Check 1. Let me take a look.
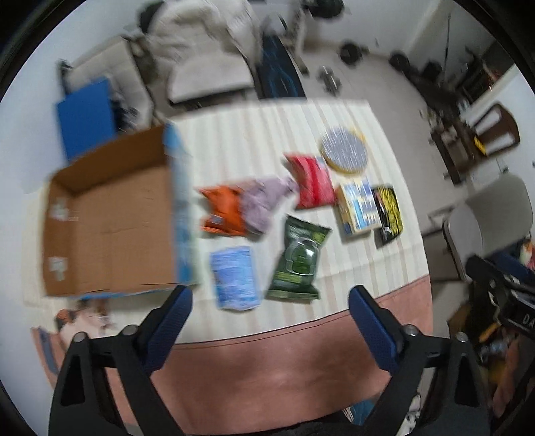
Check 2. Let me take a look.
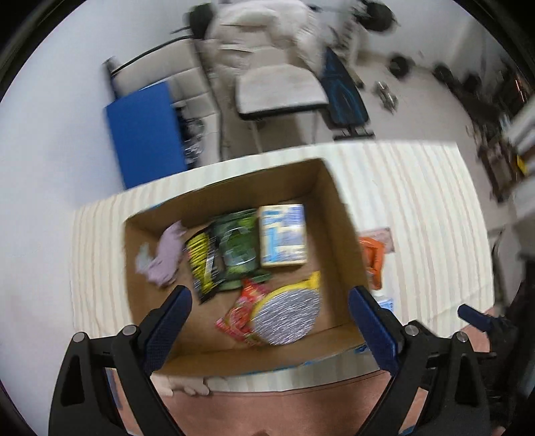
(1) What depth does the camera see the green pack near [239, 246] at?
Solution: around 32.7 centimeters
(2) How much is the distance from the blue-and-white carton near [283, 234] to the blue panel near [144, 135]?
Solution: around 73.6 centimeters
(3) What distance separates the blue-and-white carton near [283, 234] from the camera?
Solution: around 31.4 centimeters
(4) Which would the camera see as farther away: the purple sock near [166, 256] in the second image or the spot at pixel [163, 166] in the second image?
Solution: the spot at pixel [163, 166] in the second image
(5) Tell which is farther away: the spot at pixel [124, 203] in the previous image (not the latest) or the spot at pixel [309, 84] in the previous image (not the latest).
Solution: the spot at pixel [309, 84] in the previous image (not the latest)
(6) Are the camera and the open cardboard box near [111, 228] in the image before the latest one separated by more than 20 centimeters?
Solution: yes
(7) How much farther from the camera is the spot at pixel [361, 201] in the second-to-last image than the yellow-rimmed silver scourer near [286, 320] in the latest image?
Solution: 5.6 centimeters
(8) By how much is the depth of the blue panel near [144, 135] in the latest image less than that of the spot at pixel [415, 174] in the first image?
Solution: 53.4 centimeters
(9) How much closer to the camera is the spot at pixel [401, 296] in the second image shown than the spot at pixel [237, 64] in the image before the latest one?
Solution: 47.8 centimeters
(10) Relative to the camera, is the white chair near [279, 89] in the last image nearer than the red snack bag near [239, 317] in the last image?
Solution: no
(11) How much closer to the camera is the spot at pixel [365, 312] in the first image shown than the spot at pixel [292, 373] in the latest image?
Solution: 21.8 centimeters
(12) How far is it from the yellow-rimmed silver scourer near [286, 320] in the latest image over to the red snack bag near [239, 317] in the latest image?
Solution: around 8.8 centimeters
